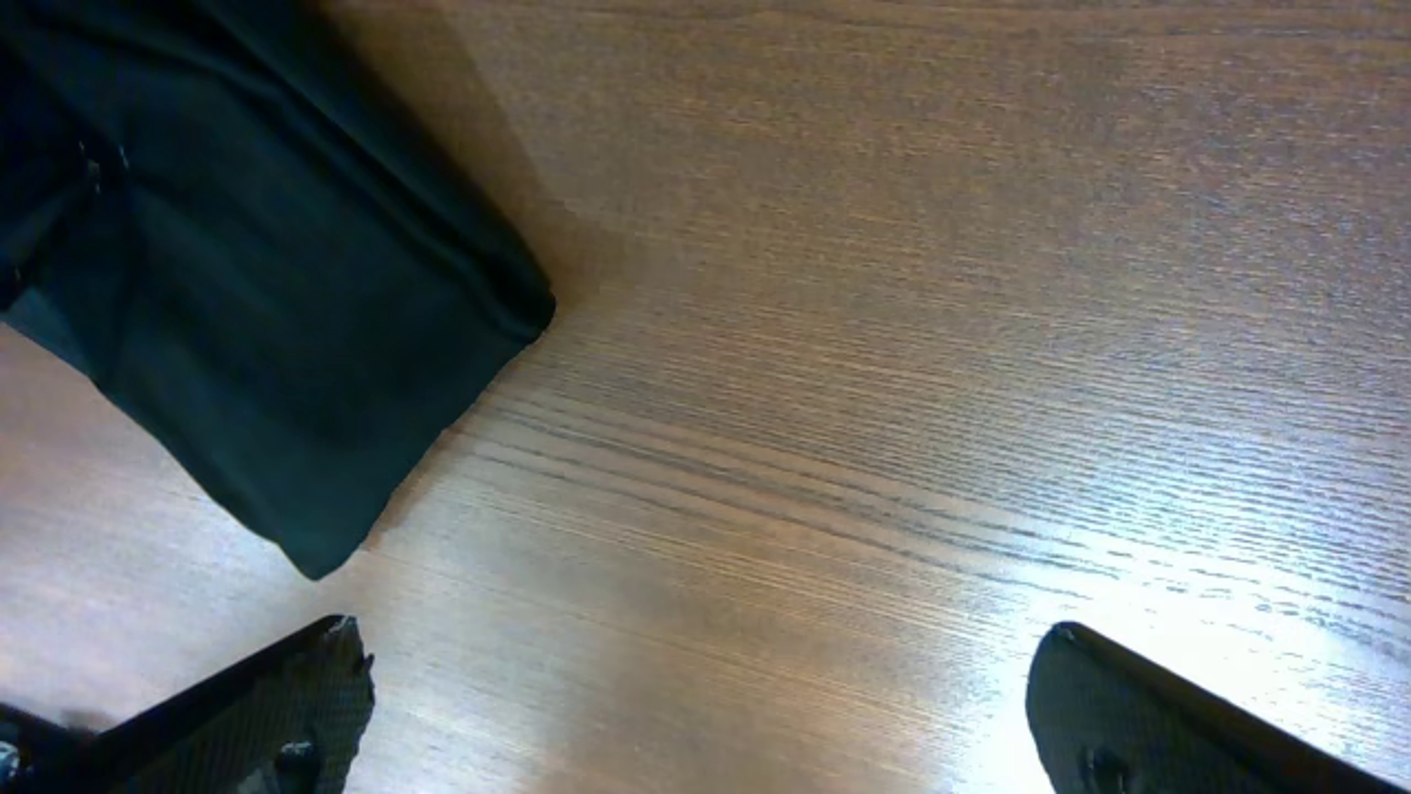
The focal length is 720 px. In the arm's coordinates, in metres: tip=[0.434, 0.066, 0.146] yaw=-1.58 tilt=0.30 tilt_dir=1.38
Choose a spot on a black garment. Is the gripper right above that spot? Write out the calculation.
Black garment: at (281, 283)
Where the gripper would land: (841, 335)
Offset right in the picture: about -0.222 m
Offset up in the picture: about 0.003 m
Picture right, in the arm's axes = (cos(yaw), sin(yaw)) = (cos(-1.58), sin(-1.58)) = (-0.009, -1.000)
Picture up, in the arm's axes = (-sin(yaw), cos(yaw)) = (1.000, -0.009)
Move = offset right * picture right + offset up * picture up = -0.222 * (-0.009, -1.000) + 0.003 * (1.000, -0.009) = (0.005, 0.222) m
Goal = tip + move = (0.434, 0.066) + (0.005, 0.222) = (0.439, 0.288) m
Distance to move = sqrt(0.005^2 + 0.222^2) = 0.222 m
Lined up (within 0.02 m)? 0.222 >= 0.02, so no
